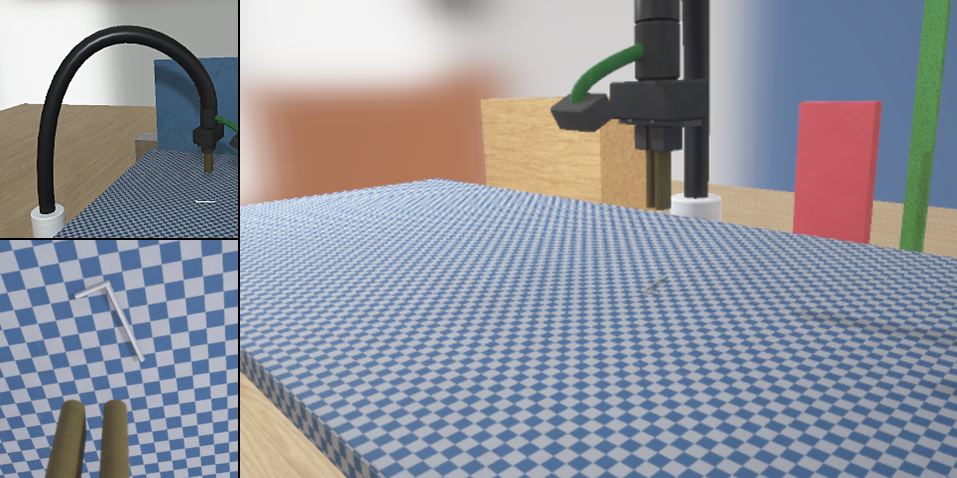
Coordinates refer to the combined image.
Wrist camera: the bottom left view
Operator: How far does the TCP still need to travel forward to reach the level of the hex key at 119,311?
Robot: 3.3 in or so.
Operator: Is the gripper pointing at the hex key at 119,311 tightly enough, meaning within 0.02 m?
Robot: Yes.
